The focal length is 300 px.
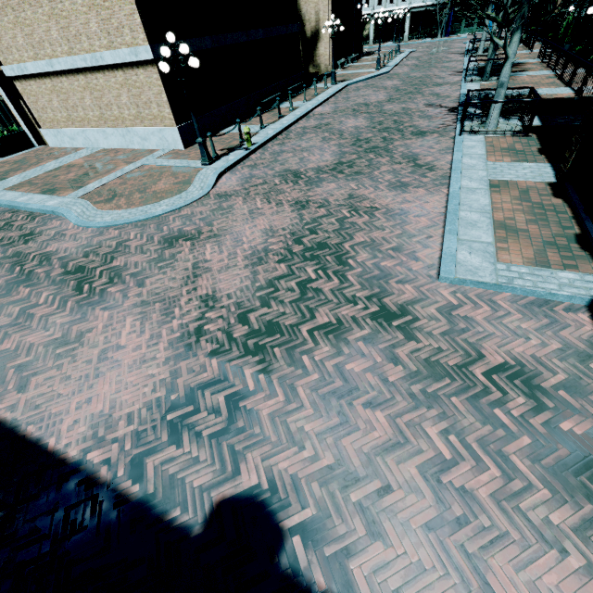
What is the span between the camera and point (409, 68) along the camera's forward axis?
24.3 m

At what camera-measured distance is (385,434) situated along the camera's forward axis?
3484mm

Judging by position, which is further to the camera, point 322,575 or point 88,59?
point 88,59

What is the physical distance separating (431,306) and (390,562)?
3.43m

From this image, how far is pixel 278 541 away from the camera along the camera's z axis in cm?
287

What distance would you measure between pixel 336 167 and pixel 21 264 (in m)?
9.22

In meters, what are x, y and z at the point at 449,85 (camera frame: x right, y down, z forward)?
(9.05, -12.44, 17.50)

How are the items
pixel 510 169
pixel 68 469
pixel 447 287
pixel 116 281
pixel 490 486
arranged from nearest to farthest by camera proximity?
1. pixel 490 486
2. pixel 68 469
3. pixel 447 287
4. pixel 116 281
5. pixel 510 169

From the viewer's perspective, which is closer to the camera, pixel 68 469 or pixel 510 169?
pixel 68 469

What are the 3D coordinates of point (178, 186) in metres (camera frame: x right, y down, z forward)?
(-3.98, -3.70, 9.98)

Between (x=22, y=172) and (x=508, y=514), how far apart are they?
18772 millimetres

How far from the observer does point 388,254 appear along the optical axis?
6047mm

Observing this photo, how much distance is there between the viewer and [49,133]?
15.6 m

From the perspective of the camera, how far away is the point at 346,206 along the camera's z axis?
777 cm

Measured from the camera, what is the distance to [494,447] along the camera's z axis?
3.26 m

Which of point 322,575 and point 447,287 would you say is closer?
point 322,575

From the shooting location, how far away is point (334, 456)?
3.37 metres

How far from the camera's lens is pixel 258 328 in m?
4.93

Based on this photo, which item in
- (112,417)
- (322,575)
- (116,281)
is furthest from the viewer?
(116,281)

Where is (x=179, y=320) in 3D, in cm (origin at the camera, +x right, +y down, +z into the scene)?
(-209, 42, 528)

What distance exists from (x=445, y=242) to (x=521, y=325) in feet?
7.03

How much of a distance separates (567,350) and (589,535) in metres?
2.22

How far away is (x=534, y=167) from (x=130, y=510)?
11.1 meters
